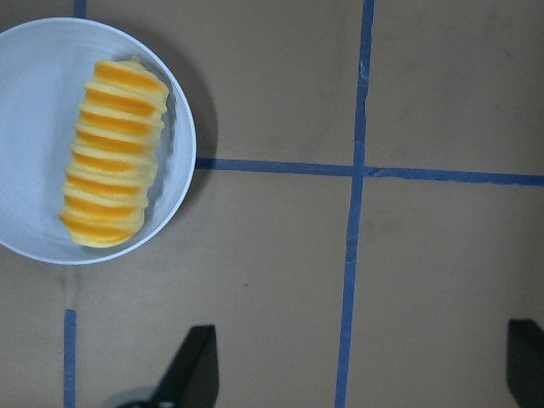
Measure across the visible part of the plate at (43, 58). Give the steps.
Actual size ~ 19.8 cm
Edge pixels: (93, 22), (93, 262)
Apparent size = 262 - 22 = 240 px
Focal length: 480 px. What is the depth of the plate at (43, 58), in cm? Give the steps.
Depth = focal length * actual size / apparent size = 480 * 19.8 / 240 = 39.6 cm
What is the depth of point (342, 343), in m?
0.447
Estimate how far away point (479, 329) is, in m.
0.457
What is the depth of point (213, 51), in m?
0.414
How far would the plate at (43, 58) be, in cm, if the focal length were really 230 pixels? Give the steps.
Depth = focal length * actual size / apparent size = 230 * 19.8 / 240 = 19.0 cm
